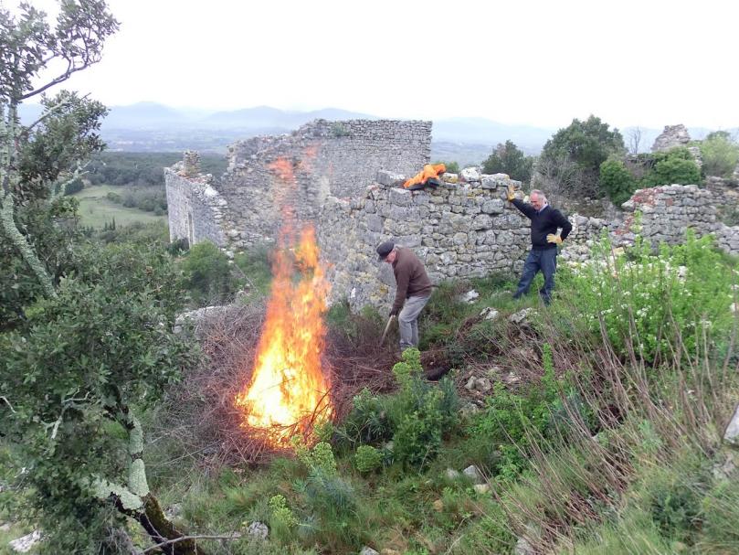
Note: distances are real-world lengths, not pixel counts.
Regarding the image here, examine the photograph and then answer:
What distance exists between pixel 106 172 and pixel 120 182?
2.72 meters

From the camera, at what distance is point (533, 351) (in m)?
5.52

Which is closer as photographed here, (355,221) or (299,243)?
(355,221)

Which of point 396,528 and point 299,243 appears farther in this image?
point 299,243

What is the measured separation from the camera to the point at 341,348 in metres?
7.30

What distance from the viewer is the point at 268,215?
16750 mm

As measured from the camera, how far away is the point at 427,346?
23.4 ft

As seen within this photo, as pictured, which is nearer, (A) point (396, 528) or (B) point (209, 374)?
(A) point (396, 528)

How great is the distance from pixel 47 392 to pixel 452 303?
573cm

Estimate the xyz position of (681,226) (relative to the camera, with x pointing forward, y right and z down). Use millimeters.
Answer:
(10062, 6377, -1044)

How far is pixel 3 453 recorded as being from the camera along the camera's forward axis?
4098 mm

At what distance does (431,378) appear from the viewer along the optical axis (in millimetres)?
6445

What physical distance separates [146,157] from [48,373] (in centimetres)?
6144

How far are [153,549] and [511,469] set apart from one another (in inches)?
124

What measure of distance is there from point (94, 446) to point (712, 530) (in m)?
3.64

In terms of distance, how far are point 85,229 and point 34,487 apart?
1924 millimetres

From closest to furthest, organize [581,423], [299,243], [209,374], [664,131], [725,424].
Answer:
[725,424]
[581,423]
[209,374]
[299,243]
[664,131]

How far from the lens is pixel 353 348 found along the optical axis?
727cm

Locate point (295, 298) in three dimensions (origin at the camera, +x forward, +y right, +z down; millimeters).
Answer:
(9062, -1360, 386)

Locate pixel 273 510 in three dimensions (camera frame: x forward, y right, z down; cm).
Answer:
(457, -89, 216)

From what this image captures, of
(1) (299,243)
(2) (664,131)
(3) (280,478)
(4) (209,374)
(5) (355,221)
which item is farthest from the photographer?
(2) (664,131)

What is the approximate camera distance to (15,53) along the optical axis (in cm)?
327

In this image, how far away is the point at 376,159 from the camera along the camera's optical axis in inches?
733
